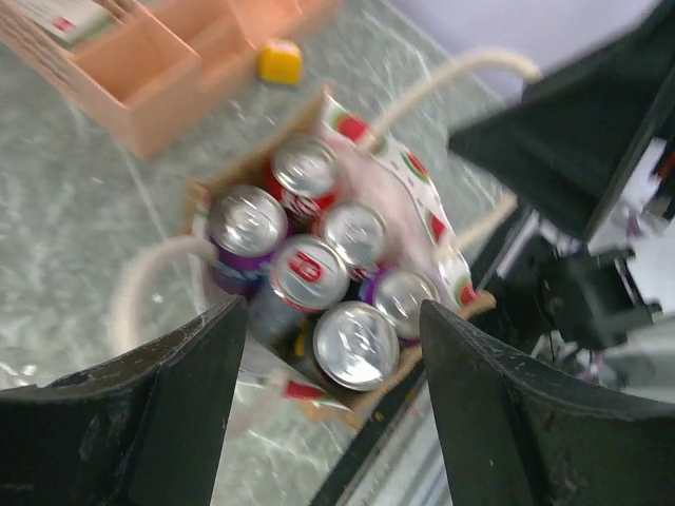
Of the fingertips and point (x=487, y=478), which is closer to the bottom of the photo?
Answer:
Point (x=487, y=478).
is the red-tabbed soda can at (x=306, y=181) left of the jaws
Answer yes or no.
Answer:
Yes.
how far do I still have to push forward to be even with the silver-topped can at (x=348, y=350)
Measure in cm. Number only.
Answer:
3.9
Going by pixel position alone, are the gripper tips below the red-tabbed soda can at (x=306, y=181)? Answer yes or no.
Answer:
Yes.
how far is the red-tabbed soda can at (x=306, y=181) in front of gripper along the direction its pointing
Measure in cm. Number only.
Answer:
16.9
